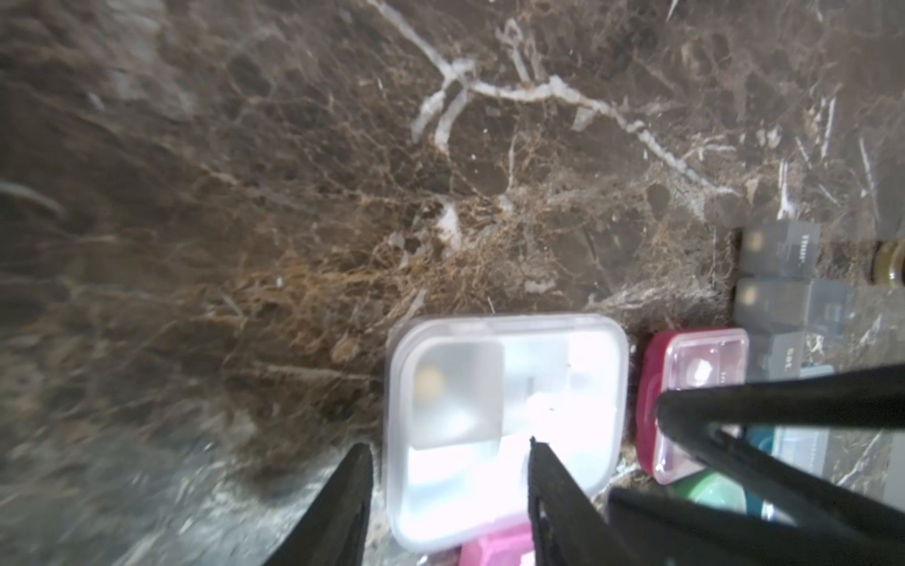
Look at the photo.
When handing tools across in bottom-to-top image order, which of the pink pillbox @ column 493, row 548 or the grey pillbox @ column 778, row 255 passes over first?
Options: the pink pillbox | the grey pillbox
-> the pink pillbox
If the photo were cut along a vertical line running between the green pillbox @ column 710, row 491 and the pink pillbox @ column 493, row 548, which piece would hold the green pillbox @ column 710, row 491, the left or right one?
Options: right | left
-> right
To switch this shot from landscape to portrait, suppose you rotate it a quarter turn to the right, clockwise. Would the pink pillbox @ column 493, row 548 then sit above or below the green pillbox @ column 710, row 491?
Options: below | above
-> above
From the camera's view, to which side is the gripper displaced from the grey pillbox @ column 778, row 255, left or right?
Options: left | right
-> left
